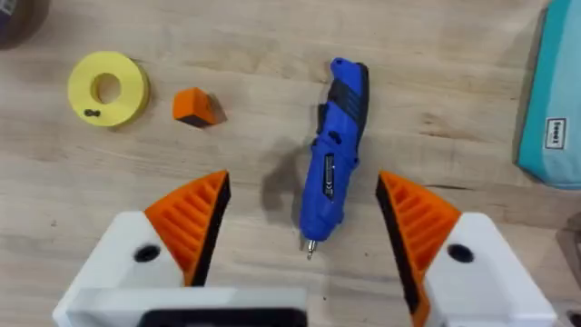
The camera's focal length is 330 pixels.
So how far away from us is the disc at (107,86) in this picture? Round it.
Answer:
approximately 40 cm
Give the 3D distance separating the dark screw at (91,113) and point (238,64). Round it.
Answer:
approximately 18 cm
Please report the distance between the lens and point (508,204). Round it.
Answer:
approximately 40 cm
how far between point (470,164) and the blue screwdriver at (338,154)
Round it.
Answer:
approximately 17 cm
